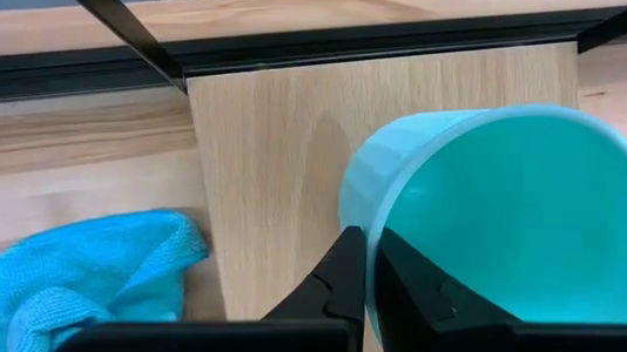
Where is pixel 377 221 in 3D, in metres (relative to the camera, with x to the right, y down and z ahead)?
(0.016, 0.011, 0.091)

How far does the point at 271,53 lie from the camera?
20.2cm

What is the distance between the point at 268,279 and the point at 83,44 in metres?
0.16

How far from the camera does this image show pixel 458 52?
0.601 feet

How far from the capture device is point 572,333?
0.03 meters

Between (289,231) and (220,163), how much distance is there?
4.7 cm

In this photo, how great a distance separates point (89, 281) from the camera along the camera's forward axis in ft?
0.72

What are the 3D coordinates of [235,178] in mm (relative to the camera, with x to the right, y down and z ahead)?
(-37, 1, 183)

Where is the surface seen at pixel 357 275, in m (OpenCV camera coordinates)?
(0.009, 0.020, 0.075)

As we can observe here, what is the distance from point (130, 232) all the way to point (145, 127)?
60 mm

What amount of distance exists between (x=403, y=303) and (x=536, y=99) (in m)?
0.17

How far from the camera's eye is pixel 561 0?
0.22 meters

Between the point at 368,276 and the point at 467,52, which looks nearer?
the point at 368,276

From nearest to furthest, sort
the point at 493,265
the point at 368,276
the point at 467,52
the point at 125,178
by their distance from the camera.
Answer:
1. the point at 368,276
2. the point at 493,265
3. the point at 467,52
4. the point at 125,178

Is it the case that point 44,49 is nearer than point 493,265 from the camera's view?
No

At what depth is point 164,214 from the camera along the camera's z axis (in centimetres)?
22.0

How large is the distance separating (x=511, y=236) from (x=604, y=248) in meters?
0.03

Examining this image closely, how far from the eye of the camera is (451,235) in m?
0.15

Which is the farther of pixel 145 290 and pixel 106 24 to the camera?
pixel 145 290

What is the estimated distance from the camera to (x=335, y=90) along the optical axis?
7.16 inches

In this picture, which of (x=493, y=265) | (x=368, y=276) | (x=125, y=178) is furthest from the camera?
(x=125, y=178)

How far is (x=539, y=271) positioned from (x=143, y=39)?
0.15 meters

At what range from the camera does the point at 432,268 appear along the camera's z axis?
77 millimetres
